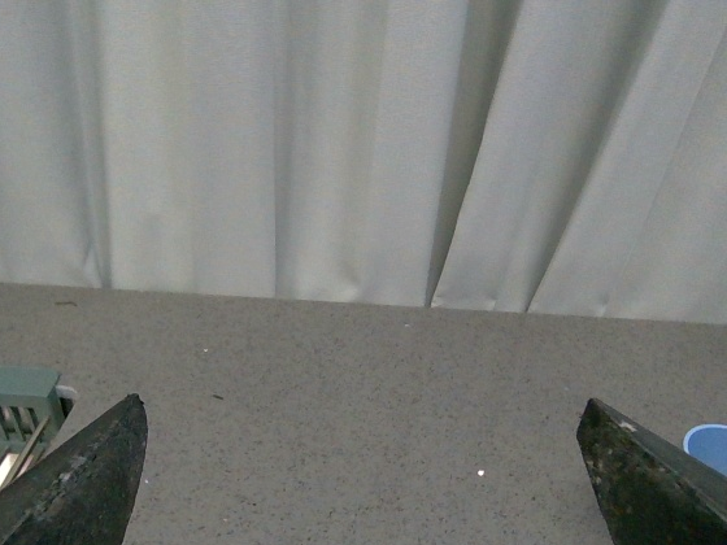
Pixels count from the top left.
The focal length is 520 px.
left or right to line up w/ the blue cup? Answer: right
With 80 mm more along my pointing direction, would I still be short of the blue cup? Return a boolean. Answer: true
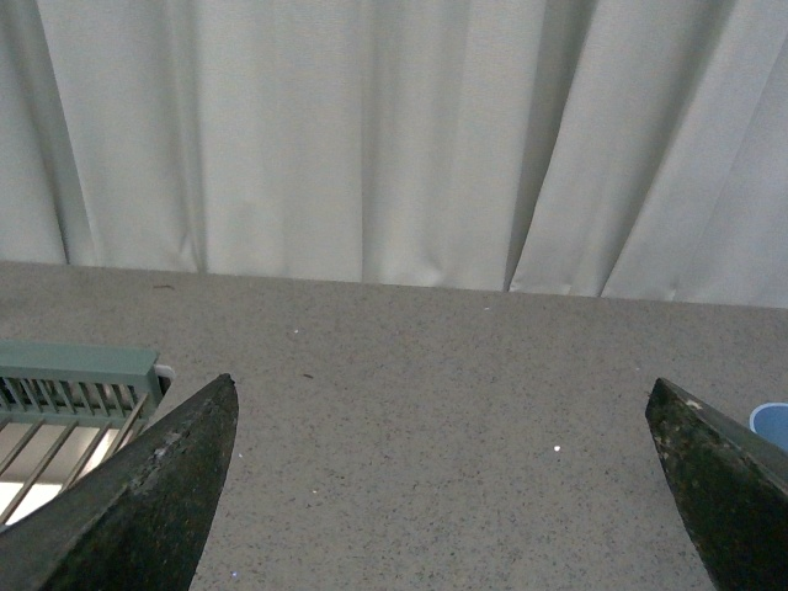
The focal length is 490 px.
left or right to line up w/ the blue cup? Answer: right
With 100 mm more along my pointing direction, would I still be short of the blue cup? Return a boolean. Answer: true
